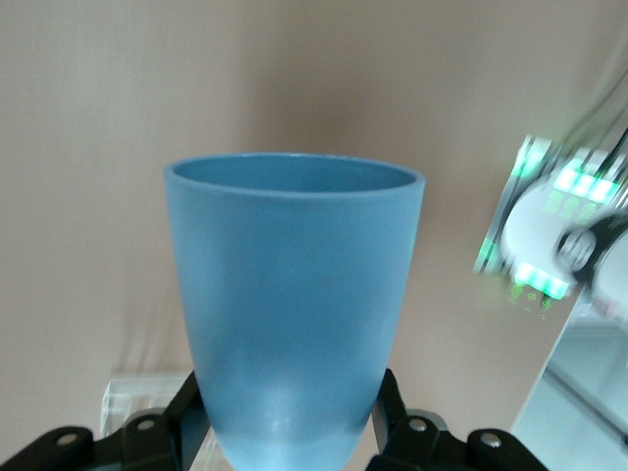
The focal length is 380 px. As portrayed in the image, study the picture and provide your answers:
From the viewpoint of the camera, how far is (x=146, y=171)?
1.299 feet

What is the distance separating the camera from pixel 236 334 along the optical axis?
10.2 cm

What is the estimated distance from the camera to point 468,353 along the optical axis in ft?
2.166

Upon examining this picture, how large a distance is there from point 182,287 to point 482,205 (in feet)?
1.688

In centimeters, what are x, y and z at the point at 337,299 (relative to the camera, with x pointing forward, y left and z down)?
(10.1, -0.5, 1.6)

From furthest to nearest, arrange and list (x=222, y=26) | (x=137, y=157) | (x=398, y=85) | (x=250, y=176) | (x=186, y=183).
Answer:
(x=398, y=85) > (x=137, y=157) > (x=222, y=26) > (x=250, y=176) > (x=186, y=183)

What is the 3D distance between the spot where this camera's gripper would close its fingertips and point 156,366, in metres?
0.396

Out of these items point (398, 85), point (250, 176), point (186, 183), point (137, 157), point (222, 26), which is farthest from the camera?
point (398, 85)

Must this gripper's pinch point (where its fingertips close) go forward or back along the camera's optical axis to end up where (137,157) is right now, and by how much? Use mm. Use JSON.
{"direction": "forward", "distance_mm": 225}

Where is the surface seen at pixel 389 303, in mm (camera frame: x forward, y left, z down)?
(115, -22, 19)

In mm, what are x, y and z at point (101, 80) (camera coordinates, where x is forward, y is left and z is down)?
(354, 203, -149)

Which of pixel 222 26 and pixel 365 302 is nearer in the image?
pixel 365 302

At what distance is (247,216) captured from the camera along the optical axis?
87 millimetres

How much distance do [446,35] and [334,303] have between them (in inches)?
17.25

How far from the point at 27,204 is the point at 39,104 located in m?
0.100

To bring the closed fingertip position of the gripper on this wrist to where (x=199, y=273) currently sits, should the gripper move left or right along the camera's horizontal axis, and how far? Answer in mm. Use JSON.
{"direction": "left", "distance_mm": 20}

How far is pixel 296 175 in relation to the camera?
6.17 inches

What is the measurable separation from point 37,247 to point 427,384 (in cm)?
60.5

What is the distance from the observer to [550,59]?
48.2 cm

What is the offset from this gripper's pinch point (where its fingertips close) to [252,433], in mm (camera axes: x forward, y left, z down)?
(-47, 10, -2)

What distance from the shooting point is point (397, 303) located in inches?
4.81

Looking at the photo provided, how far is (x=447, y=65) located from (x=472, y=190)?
17.1cm

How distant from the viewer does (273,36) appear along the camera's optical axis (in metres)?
0.381

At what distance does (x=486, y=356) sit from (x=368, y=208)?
691mm

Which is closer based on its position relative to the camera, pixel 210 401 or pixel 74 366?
pixel 210 401

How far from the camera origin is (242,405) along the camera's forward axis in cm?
11.3
